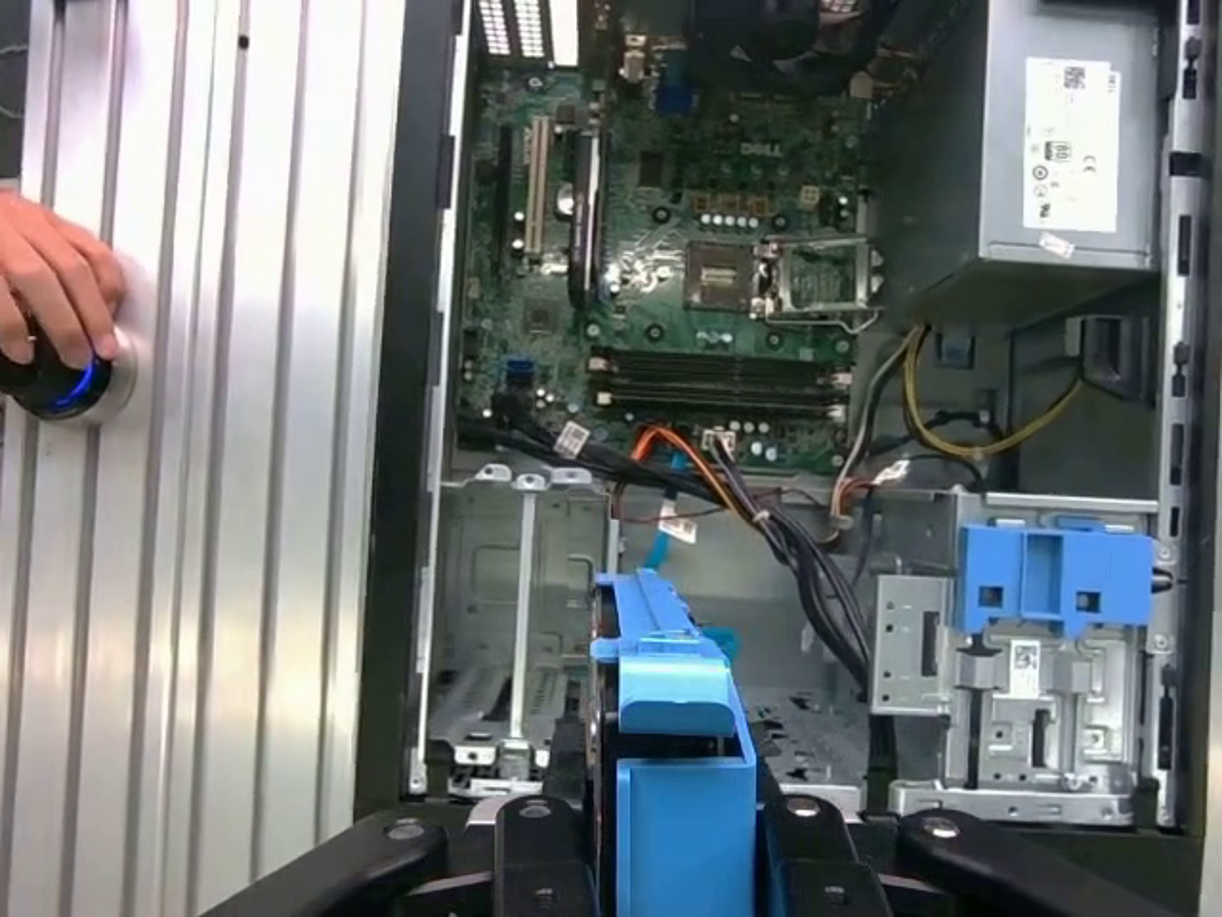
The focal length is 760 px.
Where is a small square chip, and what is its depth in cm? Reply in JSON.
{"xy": [718, 272], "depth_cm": 47.5}
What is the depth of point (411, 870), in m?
0.101
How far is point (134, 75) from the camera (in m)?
0.492
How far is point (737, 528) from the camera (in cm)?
49.0
